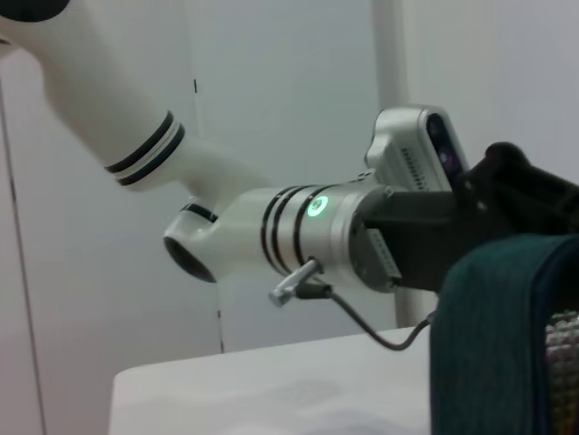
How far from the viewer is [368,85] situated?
143.3 cm

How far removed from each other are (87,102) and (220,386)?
0.987 ft

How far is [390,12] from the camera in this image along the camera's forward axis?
1424 millimetres

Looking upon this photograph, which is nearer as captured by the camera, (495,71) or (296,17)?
(495,71)

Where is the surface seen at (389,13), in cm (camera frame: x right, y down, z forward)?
(20.0, -40.8, 142.5)

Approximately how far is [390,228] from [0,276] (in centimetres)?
130.4

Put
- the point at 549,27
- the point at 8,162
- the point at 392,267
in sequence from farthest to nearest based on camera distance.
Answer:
the point at 8,162
the point at 549,27
the point at 392,267

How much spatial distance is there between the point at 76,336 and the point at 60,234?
22.1 centimetres

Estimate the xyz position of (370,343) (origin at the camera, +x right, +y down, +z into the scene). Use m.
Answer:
(0.085, 0.133, 0.747)

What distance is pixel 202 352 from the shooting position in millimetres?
1543

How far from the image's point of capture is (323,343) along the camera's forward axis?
75.6 centimetres

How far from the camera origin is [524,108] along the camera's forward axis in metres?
0.963

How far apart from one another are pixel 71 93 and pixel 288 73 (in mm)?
1020

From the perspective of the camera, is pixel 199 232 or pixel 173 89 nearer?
pixel 199 232

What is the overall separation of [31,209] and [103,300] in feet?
0.780

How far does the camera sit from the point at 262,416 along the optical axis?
563mm

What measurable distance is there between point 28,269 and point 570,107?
3.627 ft

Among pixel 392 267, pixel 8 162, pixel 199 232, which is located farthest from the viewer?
pixel 8 162

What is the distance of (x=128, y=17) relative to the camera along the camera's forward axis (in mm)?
1419

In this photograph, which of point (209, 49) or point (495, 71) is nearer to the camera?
point (495, 71)

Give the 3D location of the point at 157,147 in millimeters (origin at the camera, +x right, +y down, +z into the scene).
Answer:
(-87, -46, 471)

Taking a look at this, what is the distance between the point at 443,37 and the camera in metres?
1.204

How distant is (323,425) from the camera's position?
1.772ft
